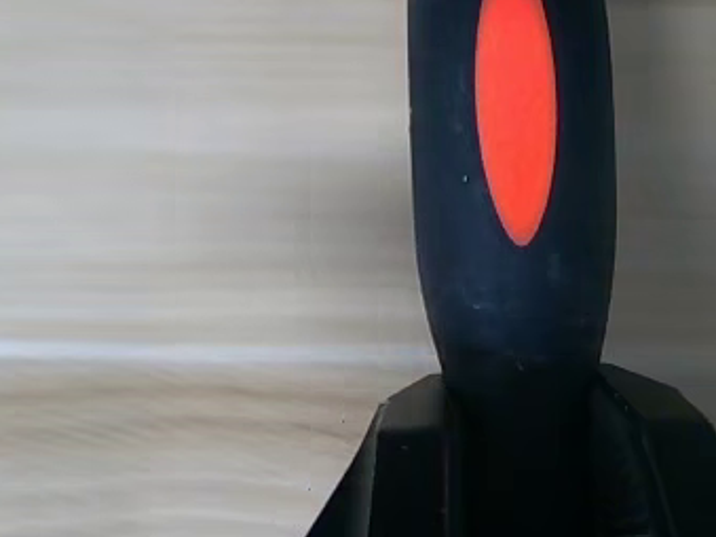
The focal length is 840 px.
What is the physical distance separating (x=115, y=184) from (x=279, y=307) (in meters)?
0.04

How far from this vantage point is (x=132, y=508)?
14.4 centimetres

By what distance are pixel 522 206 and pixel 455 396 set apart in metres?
0.02

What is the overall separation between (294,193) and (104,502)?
63mm

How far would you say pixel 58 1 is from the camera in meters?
0.17

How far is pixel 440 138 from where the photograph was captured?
3.61 inches

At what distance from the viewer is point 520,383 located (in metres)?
0.09

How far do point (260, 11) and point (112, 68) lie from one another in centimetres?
3.0

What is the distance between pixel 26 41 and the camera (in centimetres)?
16.6

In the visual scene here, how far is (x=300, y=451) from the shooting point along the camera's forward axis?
0.14 meters

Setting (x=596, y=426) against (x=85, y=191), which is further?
(x=85, y=191)

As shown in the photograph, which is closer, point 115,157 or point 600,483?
point 600,483

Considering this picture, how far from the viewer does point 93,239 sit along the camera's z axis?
0.16m

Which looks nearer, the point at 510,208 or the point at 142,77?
the point at 510,208

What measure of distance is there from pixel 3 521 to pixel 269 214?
70 mm

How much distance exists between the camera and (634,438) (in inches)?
2.88

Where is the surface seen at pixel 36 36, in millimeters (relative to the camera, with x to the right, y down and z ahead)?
(-60, -44, 167)

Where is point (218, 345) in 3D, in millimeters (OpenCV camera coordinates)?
(-24, 14, 149)

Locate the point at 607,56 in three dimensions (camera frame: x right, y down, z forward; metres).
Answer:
(0.028, -0.024, 0.093)

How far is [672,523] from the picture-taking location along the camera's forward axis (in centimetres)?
6.5
